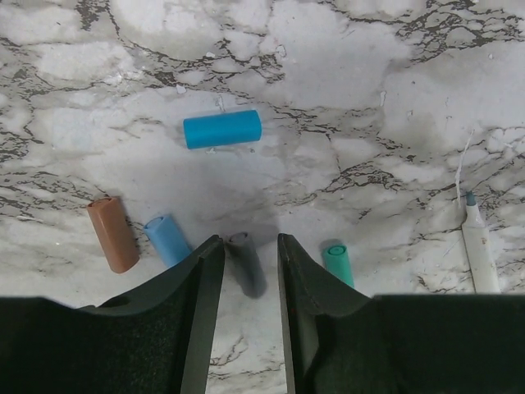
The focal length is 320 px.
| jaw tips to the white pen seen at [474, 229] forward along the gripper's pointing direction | 19 mm |
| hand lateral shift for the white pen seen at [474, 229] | 124 mm right |
